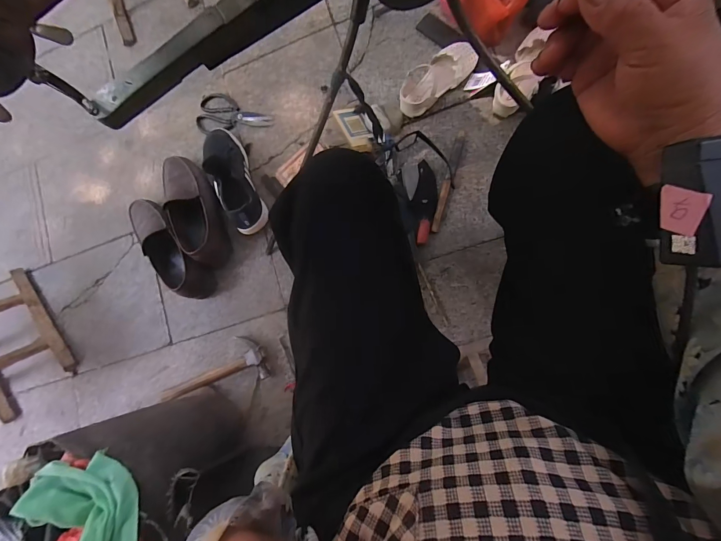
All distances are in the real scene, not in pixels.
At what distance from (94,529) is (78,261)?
65.3 centimetres

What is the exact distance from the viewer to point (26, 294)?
859 mm

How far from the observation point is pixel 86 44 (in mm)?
933

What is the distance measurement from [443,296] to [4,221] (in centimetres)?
116.3

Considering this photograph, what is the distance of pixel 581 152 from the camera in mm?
260

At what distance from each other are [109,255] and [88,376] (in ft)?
0.99

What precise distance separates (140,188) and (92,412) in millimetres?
556

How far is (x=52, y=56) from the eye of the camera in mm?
885

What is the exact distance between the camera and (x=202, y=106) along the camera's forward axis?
81.6cm

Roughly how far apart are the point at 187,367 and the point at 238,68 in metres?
0.71

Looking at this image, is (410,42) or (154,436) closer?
(154,436)

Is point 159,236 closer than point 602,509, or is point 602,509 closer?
point 602,509

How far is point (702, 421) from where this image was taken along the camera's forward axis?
0.21 m

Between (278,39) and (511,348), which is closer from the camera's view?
(511,348)

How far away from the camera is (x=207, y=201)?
0.74m

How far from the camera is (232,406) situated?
0.74 meters

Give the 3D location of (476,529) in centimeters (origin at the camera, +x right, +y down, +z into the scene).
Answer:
(7.1, 15.8, 20.7)

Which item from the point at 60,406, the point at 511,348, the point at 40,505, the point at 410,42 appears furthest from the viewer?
the point at 60,406

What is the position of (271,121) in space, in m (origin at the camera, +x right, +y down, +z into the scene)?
(-0.208, -0.346, 0.788)

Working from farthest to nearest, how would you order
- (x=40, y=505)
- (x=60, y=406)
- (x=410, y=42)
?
1. (x=60, y=406)
2. (x=410, y=42)
3. (x=40, y=505)

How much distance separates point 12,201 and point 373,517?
120.8 cm

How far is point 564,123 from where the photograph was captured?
0.891ft

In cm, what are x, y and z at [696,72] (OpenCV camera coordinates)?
(19.2, -11.3, 19.3)
